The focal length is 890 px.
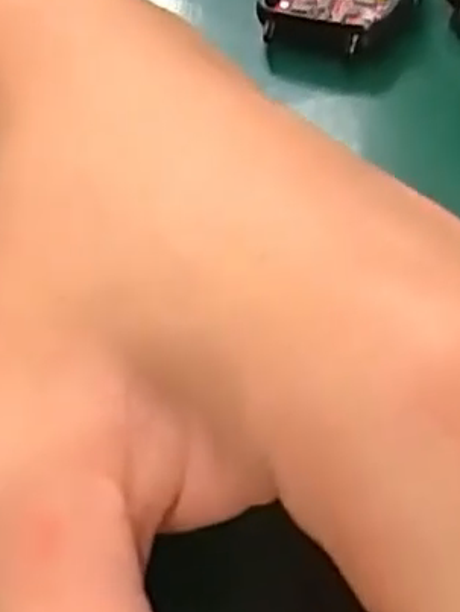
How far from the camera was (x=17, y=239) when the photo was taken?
0.116 m

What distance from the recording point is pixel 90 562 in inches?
3.82

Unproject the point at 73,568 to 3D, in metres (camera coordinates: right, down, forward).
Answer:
(-0.016, 0.027, 0.096)

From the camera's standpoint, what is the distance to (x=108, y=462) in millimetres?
101

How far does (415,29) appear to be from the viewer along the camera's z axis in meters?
0.226

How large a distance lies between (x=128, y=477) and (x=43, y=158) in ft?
0.158

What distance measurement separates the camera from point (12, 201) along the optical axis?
121 mm

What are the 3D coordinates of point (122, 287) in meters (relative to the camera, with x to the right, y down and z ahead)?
(-0.012, -0.002, 0.102)

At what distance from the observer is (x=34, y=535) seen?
0.315ft

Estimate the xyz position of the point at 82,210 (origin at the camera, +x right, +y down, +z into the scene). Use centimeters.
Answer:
(-1.9, -1.2, 11.3)

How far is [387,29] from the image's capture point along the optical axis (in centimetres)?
22.0

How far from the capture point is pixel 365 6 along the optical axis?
22.4 centimetres

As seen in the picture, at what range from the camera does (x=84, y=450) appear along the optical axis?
100 millimetres
